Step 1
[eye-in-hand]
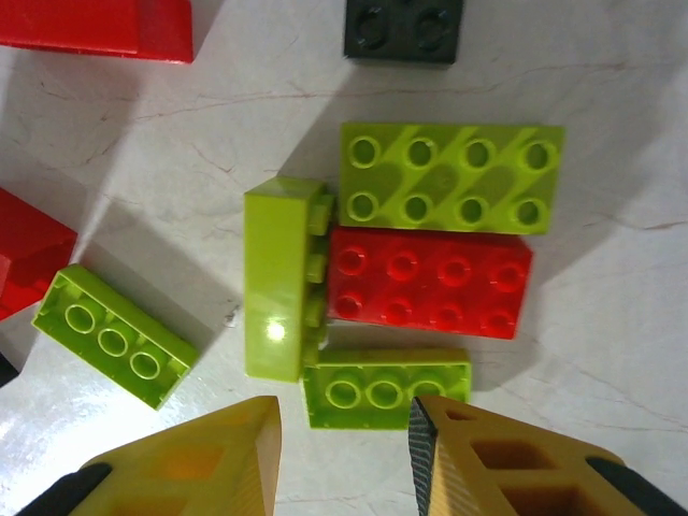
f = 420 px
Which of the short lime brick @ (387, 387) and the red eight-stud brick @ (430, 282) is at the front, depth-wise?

the red eight-stud brick

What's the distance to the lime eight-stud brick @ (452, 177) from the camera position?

12.3 centimeters

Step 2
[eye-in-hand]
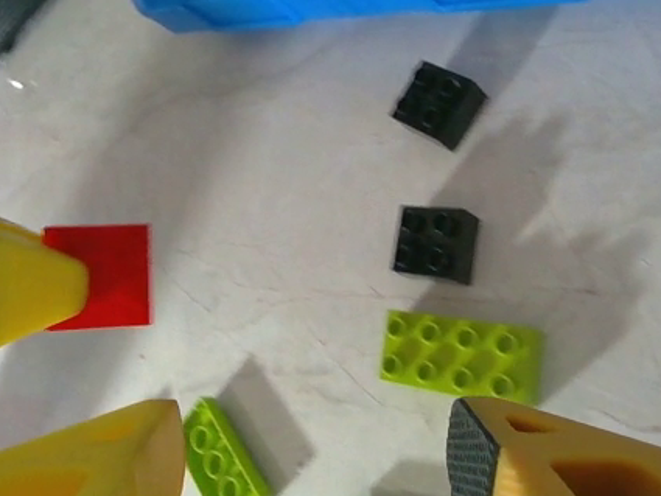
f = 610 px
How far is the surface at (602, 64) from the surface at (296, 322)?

19.2 centimeters

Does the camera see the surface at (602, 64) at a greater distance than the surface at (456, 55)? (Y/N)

N

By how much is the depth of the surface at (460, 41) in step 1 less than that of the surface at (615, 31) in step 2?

13.4 centimeters

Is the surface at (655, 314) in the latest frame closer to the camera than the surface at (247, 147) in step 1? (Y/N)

N

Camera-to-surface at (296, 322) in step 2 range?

32.8 centimeters

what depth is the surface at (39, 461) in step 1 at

22.1 centimeters

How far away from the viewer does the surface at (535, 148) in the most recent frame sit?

27.3 centimeters

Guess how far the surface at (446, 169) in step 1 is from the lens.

12.2 centimeters

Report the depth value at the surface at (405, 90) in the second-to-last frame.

13.6 centimeters

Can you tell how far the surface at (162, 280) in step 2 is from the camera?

39.2 centimeters

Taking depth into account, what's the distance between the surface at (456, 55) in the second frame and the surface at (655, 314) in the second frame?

15.2 centimeters

